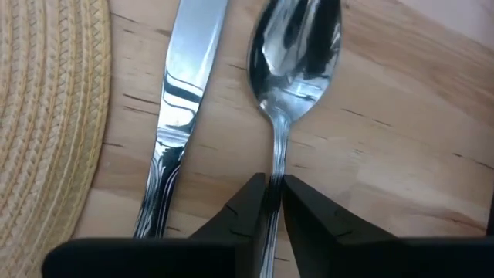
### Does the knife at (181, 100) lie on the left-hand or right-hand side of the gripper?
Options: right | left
left

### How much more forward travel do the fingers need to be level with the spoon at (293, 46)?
0.6 in

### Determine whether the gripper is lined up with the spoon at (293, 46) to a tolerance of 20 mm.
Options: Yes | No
No

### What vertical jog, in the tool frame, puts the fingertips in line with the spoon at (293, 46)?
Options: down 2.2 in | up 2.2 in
up 2.2 in

